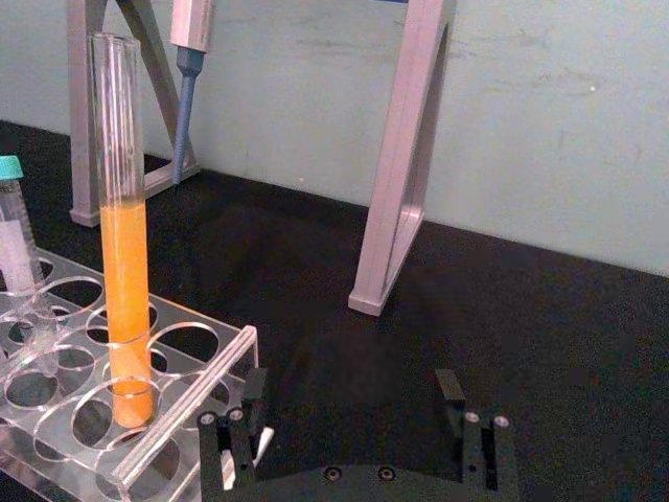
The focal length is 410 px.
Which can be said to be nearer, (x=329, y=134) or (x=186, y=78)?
(x=186, y=78)

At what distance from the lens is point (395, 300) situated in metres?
0.327

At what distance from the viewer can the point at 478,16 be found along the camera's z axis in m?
0.346

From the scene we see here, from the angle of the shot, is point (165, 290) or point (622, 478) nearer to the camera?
point (622, 478)

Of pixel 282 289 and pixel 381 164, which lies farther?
pixel 282 289

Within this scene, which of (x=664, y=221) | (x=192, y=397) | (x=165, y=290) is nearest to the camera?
(x=192, y=397)

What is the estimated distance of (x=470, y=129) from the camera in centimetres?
39.0

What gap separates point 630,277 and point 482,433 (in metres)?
0.341

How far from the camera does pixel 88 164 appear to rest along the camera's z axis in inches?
14.39

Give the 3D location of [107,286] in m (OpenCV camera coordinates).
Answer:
(-0.101, 0.016, 0.184)

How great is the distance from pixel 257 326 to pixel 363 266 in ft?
0.287

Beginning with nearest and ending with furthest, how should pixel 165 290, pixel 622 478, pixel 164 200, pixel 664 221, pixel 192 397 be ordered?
pixel 192 397, pixel 622 478, pixel 165 290, pixel 664 221, pixel 164 200

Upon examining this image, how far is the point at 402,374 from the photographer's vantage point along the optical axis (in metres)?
0.264

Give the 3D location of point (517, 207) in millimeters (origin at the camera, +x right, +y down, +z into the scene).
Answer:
(186, -44, 410)

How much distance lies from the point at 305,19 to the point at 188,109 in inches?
6.79

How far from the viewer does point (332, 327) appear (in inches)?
11.64

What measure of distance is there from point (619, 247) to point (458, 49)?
0.795 ft

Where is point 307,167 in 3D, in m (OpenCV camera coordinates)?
(-0.028, -0.097, 0.477)

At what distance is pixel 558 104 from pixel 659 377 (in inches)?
9.03

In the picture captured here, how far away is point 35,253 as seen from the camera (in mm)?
214

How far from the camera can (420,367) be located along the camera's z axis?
0.270 metres

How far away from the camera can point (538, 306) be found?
0.333m

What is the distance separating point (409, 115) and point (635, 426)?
232 millimetres
